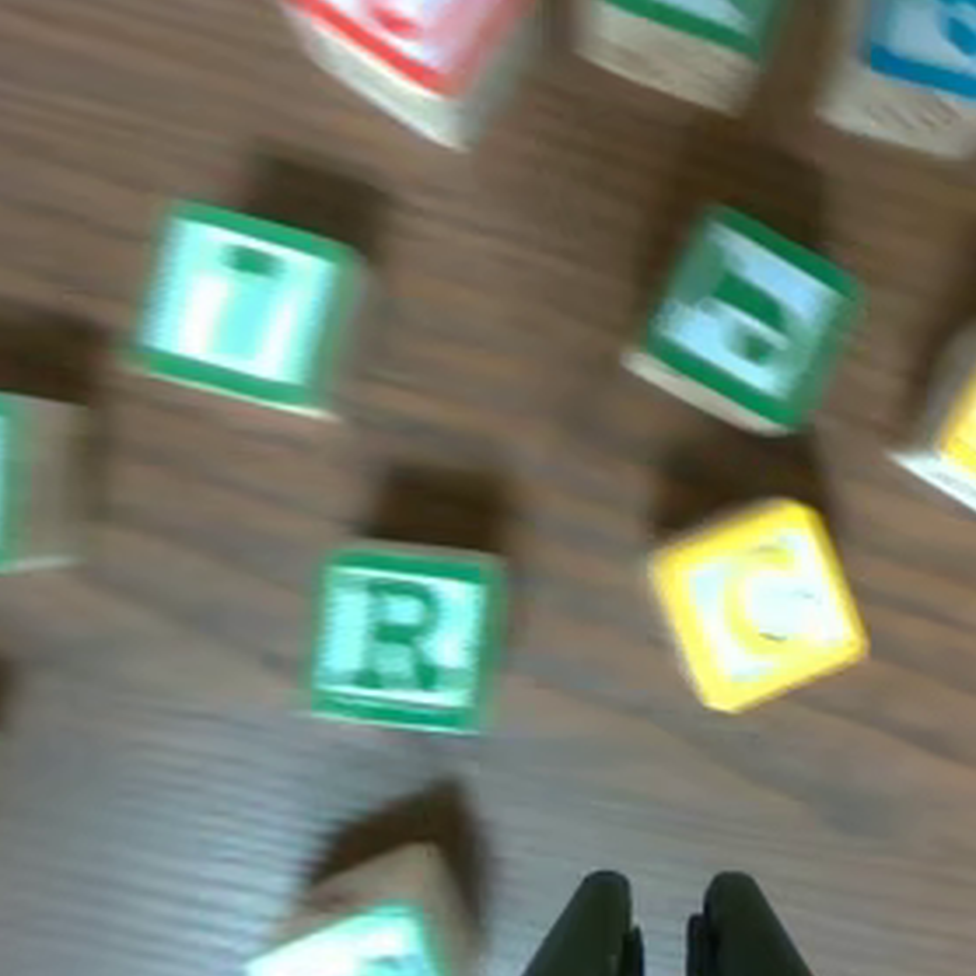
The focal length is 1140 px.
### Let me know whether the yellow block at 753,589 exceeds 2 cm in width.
Yes

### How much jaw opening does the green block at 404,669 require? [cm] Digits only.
3.0

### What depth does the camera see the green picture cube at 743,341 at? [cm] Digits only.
20.0

